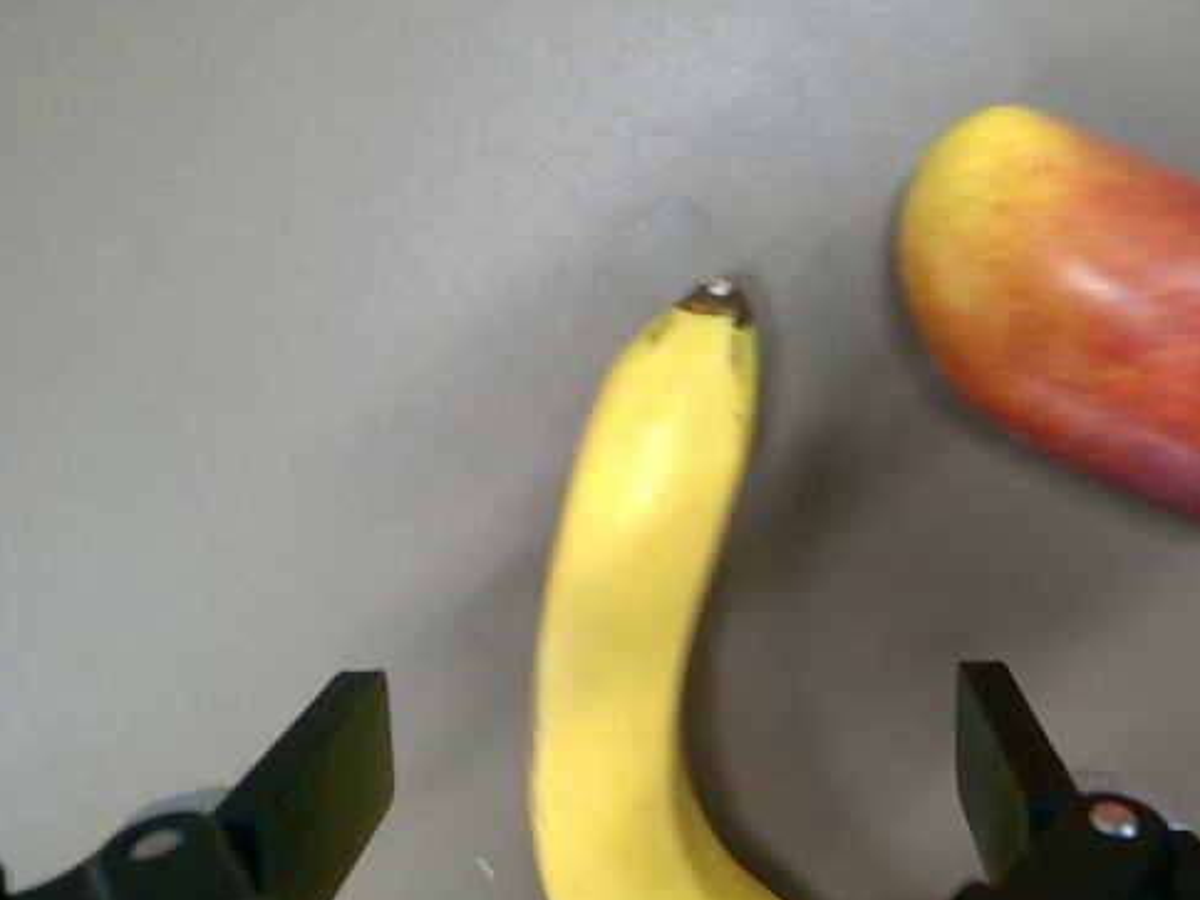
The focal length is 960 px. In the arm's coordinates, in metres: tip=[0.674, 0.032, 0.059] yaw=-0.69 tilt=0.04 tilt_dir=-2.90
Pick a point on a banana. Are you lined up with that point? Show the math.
Banana: pixel (648, 573)
Going straight down, the gripper lands at: (694, 602)
Gap right in the image ≈ -0.009 m
Gap up in the image ≈ 0.007 m
Image right, in the arm's axes = (cos(yaw), sin(yaw)) = (cos(-0.69), sin(-0.69)) = (0.771, -0.637)
Image up, in the arm's axes = (-sin(yaw), cos(yaw)) = (0.637, 0.771)
Move = gap right × image right + gap up × image up = -0.009 × (0.771, -0.637) + 0.007 × (0.637, 0.771) = (-0.002, 0.011) m
New position = tip + move = (0.674, 0.032) + (-0.002, 0.011) = (0.672, 0.043) m
Length of the move = √((-0.002)² + 0.011²) = 0.011 m
Lined up (within 0.02 m)? 0.011 < 0.02, so yes
